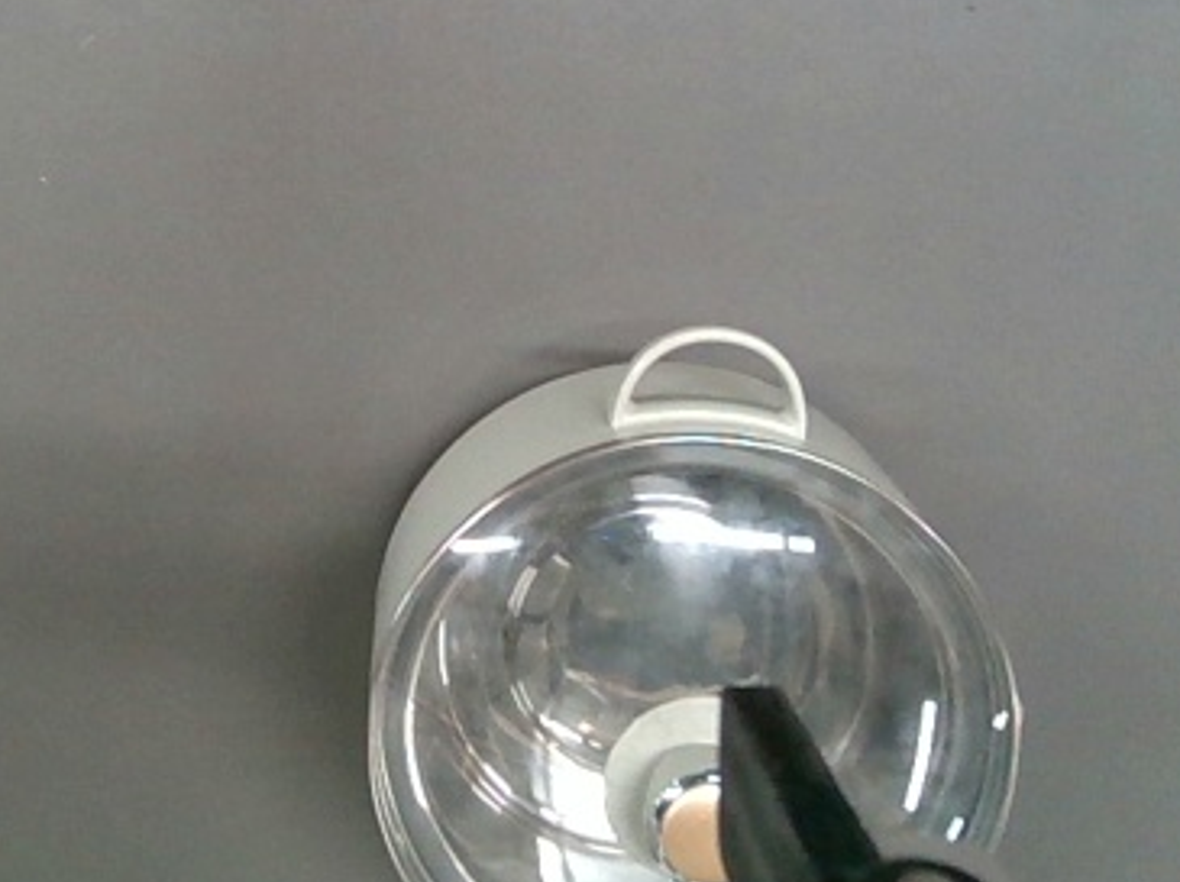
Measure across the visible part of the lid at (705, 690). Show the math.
Real size ≈ 23.1 cm
Opposite edges: (403, 875), (941, 547)
Size in the image = √((941 − 403)² + (875 − 547)²) = 630 px
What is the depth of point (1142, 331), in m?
0.569
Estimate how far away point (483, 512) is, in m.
0.456
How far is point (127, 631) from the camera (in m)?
0.604
